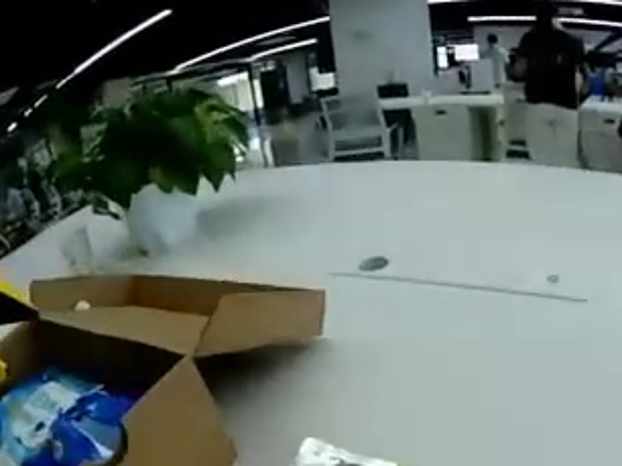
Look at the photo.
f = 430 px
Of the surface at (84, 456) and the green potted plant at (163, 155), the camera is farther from the green potted plant at (163, 155).
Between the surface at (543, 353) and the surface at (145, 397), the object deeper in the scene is the surface at (543, 353).
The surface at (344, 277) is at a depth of 50.1 cm.
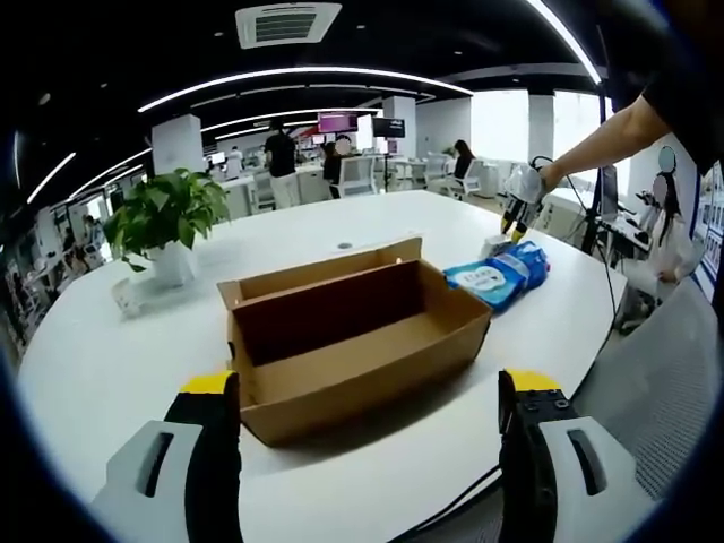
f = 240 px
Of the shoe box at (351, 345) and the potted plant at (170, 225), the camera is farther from the potted plant.
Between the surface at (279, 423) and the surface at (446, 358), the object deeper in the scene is the surface at (446, 358).
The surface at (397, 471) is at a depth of 17.3 cm.
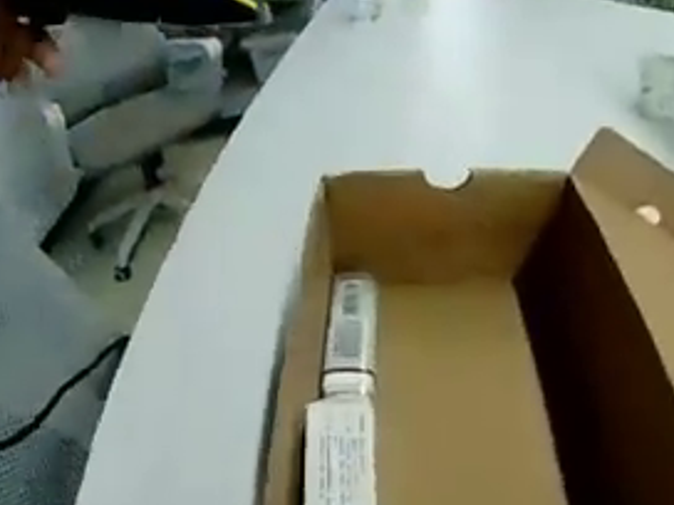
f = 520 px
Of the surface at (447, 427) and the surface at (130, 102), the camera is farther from the surface at (130, 102).
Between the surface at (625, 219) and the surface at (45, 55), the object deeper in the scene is the surface at (625, 219).
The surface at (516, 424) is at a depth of 25.8 cm.
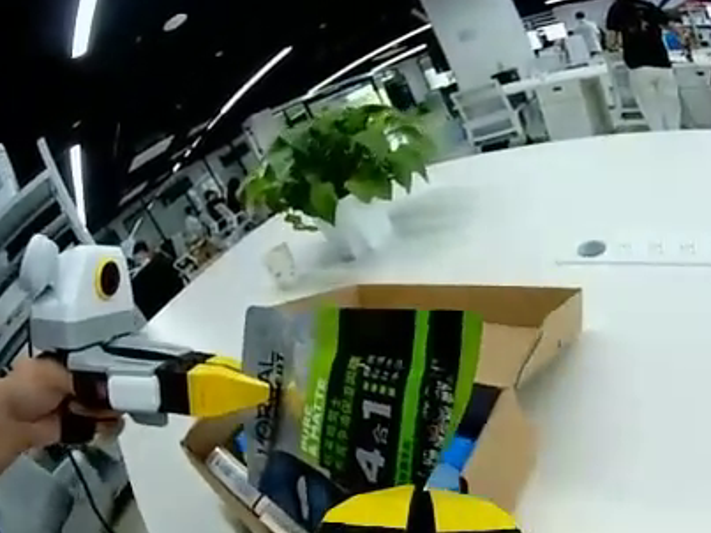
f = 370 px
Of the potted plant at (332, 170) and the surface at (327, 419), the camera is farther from the potted plant at (332, 170).
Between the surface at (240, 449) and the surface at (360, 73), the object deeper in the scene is the surface at (360, 73).
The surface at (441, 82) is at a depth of 520.7 cm.
